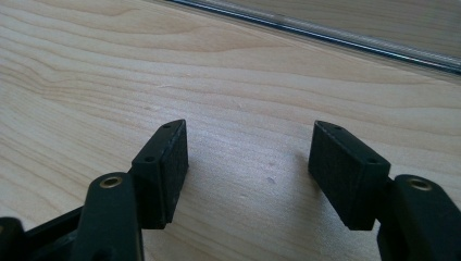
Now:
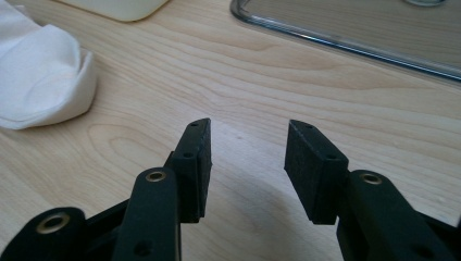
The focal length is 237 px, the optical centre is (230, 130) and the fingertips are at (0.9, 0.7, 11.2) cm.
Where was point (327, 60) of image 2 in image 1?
[189, 22]
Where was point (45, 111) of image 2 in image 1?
out of view
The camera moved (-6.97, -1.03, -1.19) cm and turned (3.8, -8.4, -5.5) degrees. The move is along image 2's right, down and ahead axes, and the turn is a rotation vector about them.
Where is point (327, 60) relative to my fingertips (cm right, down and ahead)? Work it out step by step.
Same point in image 1: (189, 22)
Lens distortion: small
Without the rotation = (189, 22) rotated by (-3.8, 8.4, 5.5) degrees = (234, 40)
Shift in x = 234 - 327 = -93 px
Pixels from centre = 234 - 230 = 4 px
Depth = (focal length × move right - pixels from centre × move ahead) / shift = (237 × (-6.97) - 4 × (-1.19)) / (-93) = (-1651.89 - (-4.76)) / (-93) = -1647.13 / (-93) = 17.7 cm
Right of the camera = (x - centre x) × depth / focal length = (327 - 230) × 17.7 / 237 = 7.2 cm
Down from the camera = (y - centre y) × depth / focal length = (60 - 130) × 17.7 / 237 = -5.2 cm
Offset = (right, down, depth) - fingertips = (7.2, -5.2, 17.7) - (0.9, 0.7, 11.2) = (6.3, -5.9, 6.5) cm
If I closed now, would that point be between the fingertips? no
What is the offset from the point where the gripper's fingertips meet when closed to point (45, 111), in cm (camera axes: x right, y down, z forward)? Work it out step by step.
Same point in image 1: out of view, so can't triangulate
Depth by eye ≈ 15.1 cm
Right of the camera = (x - centre x) × depth / focal length = (45 - 230) × 15.1 / 237 = -11.8 cm
Down from the camera = (y - centre y) × depth / focal length = (111 - 130) × 15.1 / 237 = -1.2 cm
Offset = (right, down, depth) - fingertips = (-11.8, -1.2, 15.1) - (0.9, 0.7, 11.2) = (-12.7, -1.9, 3.9) cm
If I closed now, would that point be between the fingertips? no
